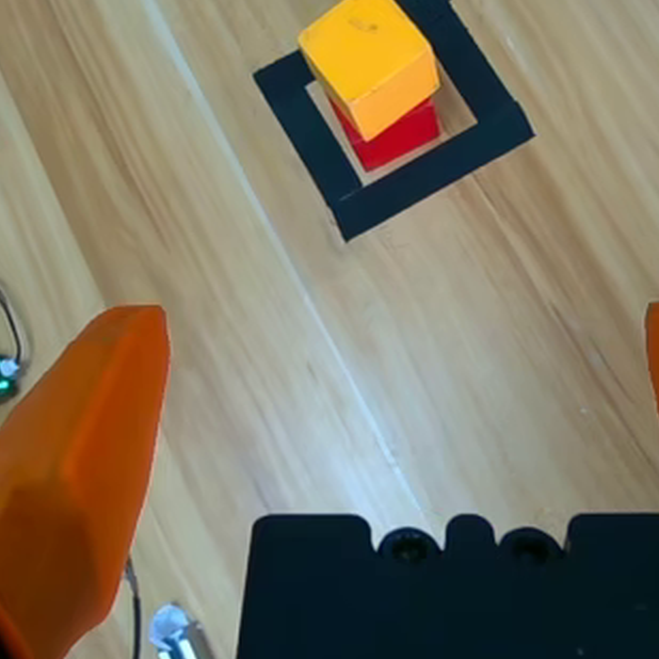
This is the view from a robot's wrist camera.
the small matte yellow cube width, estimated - 1.6 in.
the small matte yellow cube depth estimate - 12.8 in.
